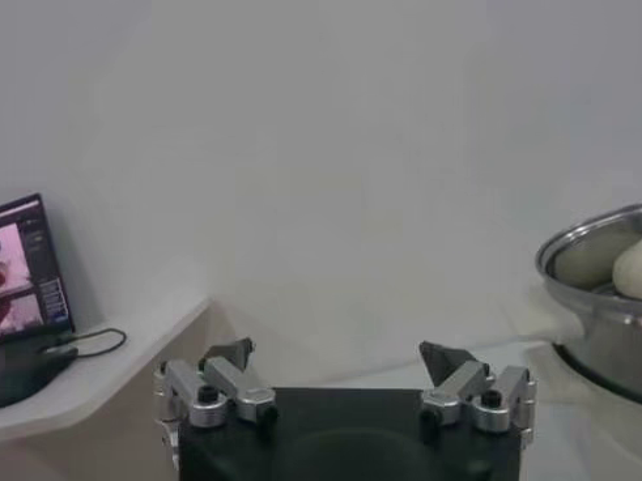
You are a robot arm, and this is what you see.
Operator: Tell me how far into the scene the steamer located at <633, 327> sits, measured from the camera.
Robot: 273 mm from the camera.
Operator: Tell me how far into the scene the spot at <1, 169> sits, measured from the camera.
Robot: 800 mm from the camera.
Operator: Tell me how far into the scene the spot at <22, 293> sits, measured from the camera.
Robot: 778 mm from the camera.
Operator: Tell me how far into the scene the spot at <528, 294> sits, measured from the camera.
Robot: 378 mm from the camera.
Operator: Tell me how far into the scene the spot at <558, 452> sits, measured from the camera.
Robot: 452 mm from the camera.
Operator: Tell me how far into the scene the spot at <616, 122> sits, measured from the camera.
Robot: 605 mm from the camera.
